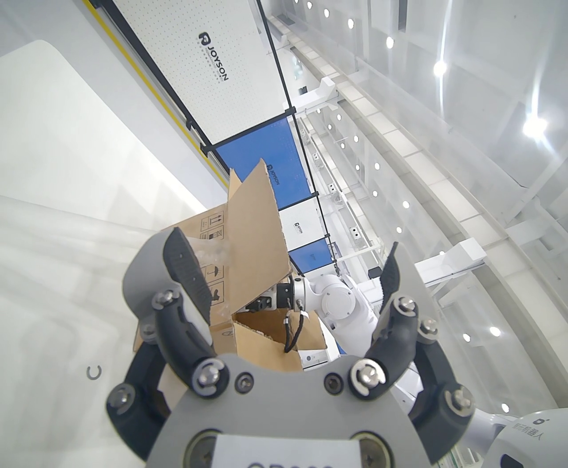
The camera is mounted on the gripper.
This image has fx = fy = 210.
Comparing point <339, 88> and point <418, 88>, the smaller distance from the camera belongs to point <418, 88>.
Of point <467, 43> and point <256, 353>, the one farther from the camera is point <467, 43>.
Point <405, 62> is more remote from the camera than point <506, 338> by 2.4 feet.
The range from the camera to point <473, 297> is 15.0 feet.
